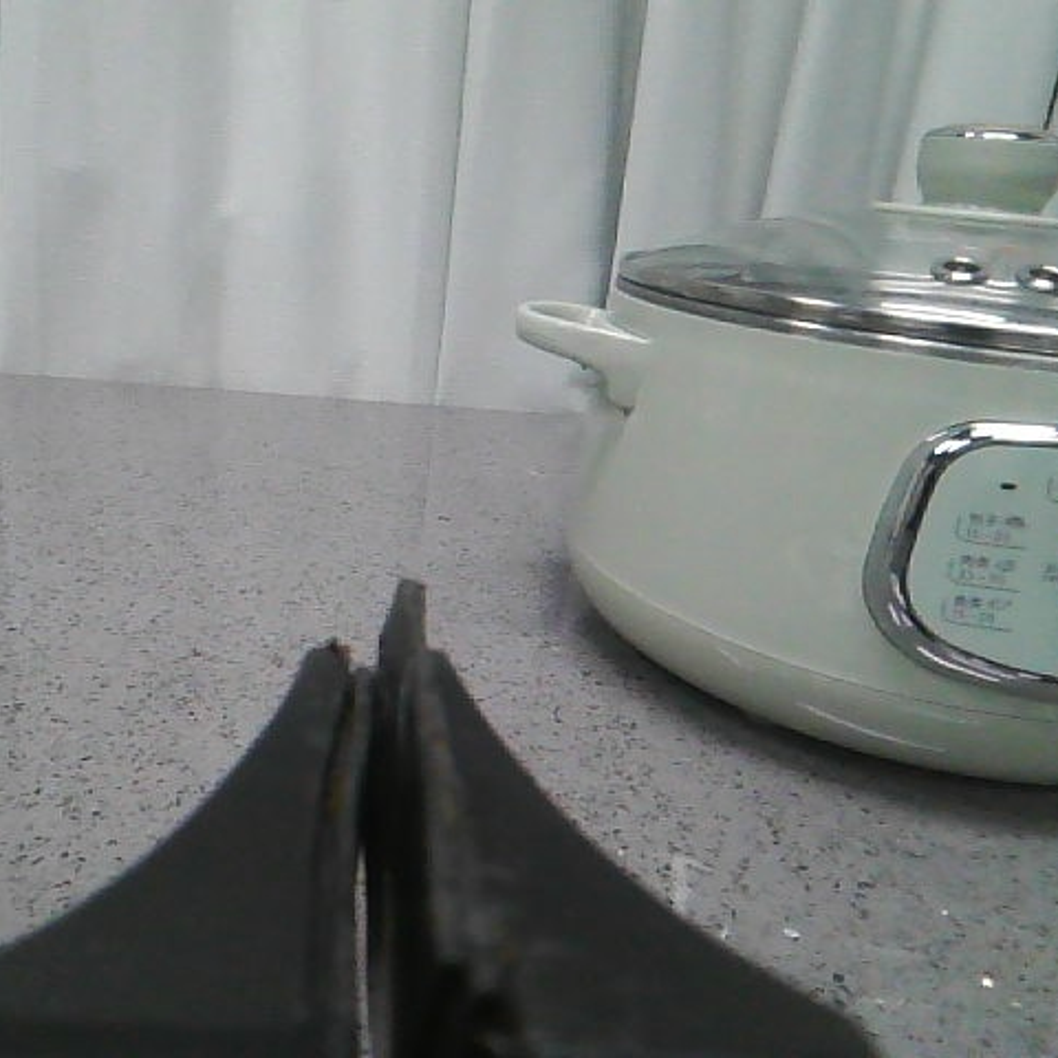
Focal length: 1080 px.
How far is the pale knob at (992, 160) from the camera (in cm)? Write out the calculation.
Physical size ≈ 2.6 cm
Endpoints: (988, 209), (996, 128)
Apparent size = √((996 − 988)² + (209 − 128)²) = 81 px
Depth = focal length × physical size / apparent size = 1080 × 2.6 / 81 = 34.7 cm
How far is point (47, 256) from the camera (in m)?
0.743
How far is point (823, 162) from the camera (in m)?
0.746
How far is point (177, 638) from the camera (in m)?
0.386
